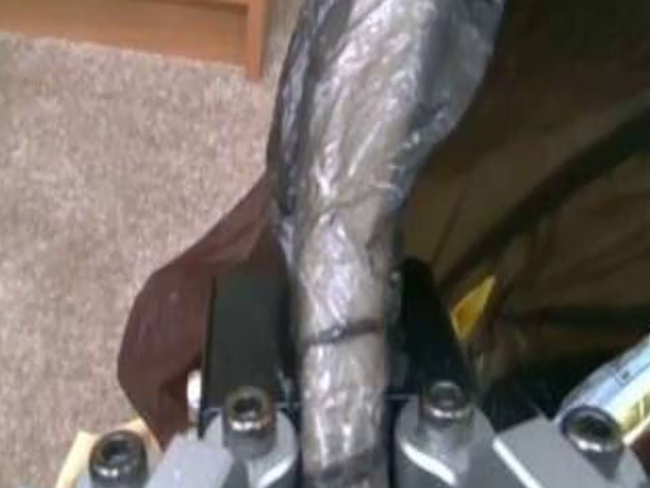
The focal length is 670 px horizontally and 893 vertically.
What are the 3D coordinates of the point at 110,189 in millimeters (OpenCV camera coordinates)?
(-173, -33, 526)

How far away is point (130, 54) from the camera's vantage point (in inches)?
23.80

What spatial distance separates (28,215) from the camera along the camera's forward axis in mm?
501

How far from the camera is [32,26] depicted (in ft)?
1.957

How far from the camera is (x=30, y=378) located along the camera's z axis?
43.5cm

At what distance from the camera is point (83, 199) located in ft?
1.696

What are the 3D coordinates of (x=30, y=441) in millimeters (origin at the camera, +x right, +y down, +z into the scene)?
(-189, 95, 413)

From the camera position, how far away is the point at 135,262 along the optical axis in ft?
1.625

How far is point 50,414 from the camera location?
0.425 metres

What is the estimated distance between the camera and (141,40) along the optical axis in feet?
1.972

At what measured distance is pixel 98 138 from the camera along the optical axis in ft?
1.807
